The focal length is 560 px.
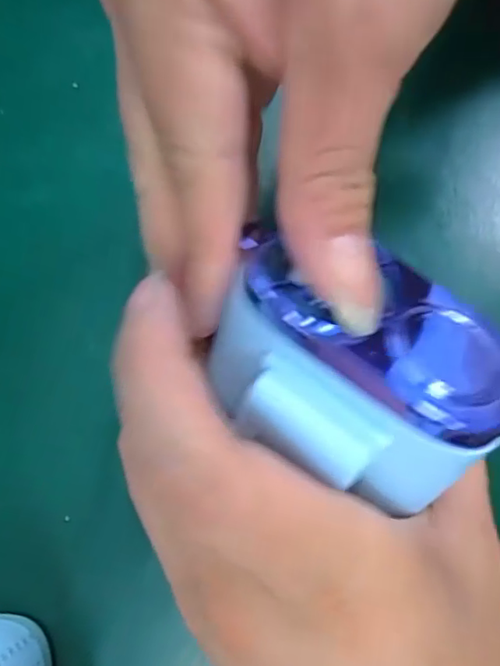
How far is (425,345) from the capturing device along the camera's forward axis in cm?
12.3

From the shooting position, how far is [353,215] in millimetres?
116

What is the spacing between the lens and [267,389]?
0.399 feet

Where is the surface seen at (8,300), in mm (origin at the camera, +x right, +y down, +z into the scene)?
(-94, -13, 220)

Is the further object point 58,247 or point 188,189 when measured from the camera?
point 58,247

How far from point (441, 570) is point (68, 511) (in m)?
0.130

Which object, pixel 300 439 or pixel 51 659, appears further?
pixel 51 659

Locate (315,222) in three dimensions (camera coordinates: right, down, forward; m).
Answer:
(0.013, -0.023, 0.114)

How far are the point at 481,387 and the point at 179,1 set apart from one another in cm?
9.7

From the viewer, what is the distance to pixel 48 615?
0.193m

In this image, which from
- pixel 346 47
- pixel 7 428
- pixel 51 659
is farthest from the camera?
pixel 7 428

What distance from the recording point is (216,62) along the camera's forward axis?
11.0 centimetres

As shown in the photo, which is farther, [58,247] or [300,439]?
[58,247]

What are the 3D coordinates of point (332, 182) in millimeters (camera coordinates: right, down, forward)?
(17, -31, 113)

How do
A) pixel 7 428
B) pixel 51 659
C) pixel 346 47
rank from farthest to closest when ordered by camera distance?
pixel 7 428, pixel 51 659, pixel 346 47

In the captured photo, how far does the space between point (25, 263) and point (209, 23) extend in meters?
0.146

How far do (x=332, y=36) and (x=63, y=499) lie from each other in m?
0.171

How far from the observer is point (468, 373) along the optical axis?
0.388ft

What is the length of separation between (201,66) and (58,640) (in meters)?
0.182

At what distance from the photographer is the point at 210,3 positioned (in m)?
0.104

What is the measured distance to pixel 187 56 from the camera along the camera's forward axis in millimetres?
109

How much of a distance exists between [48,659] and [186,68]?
178 mm

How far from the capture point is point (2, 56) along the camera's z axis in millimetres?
240
